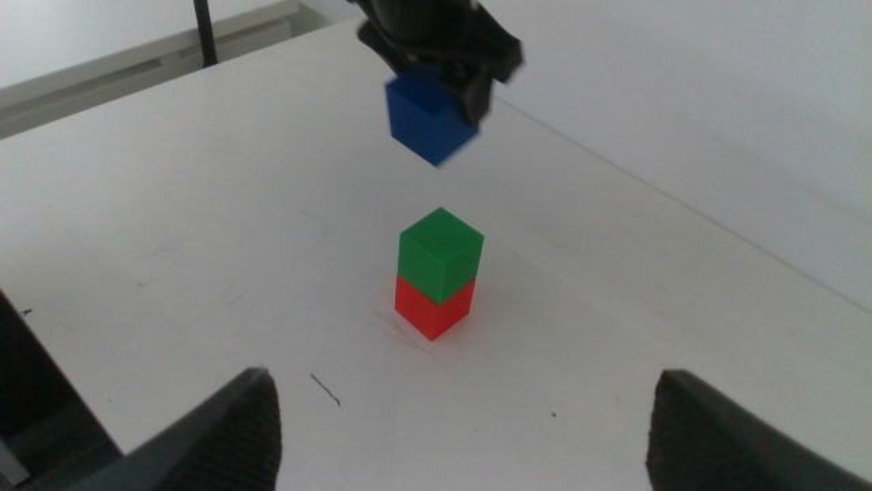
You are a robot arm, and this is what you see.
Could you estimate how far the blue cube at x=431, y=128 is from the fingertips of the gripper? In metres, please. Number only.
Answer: 0.324
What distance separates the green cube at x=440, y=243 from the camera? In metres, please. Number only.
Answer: 0.498
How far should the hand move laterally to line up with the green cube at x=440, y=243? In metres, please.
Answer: left by 0.005
